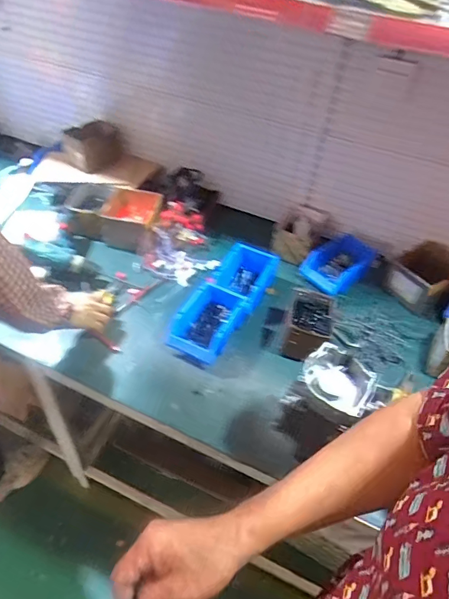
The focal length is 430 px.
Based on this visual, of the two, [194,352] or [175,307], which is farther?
[175,307]

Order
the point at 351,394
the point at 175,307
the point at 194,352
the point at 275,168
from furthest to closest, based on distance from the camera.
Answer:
the point at 275,168 → the point at 175,307 → the point at 194,352 → the point at 351,394

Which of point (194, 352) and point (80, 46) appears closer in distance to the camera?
point (194, 352)

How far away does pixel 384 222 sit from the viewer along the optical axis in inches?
47.09

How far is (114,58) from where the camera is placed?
1.19 meters

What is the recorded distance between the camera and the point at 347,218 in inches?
48.93

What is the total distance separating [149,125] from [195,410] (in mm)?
929

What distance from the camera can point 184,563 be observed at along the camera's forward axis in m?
0.39

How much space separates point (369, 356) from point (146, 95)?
971mm

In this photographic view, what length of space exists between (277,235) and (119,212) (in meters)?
0.48

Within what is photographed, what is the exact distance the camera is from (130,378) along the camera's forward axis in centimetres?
91.9

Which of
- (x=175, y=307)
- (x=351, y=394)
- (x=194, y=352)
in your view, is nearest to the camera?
(x=351, y=394)

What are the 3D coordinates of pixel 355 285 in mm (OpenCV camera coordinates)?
(345, -38, 1125)

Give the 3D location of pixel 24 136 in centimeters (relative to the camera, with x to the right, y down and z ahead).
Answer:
(-74.2, -60.4, 158.3)

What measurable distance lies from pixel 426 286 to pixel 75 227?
95.5 cm

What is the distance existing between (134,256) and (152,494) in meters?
0.72

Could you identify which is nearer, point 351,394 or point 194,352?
point 351,394

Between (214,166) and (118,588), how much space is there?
46.68 inches

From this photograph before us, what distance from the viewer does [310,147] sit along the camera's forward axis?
3.882 feet

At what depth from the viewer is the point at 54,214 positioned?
119.0 centimetres

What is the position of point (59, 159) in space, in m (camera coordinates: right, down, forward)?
(-0.506, -0.431, 1.312)

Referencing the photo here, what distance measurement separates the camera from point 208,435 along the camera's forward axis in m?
0.84

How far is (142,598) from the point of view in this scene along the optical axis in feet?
1.29
